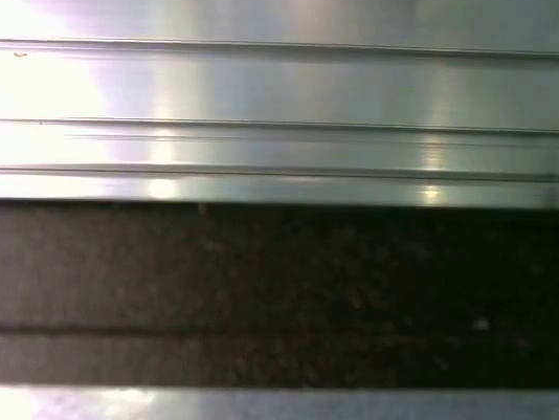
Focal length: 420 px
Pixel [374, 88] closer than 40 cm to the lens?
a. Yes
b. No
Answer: a
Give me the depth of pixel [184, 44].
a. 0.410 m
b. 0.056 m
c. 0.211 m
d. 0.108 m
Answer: c
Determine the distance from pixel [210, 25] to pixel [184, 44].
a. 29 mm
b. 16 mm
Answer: b
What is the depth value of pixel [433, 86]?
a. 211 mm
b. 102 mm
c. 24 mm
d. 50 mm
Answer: a
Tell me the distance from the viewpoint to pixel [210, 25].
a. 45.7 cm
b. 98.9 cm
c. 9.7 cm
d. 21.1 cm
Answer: d
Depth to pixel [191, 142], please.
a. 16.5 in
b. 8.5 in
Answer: b
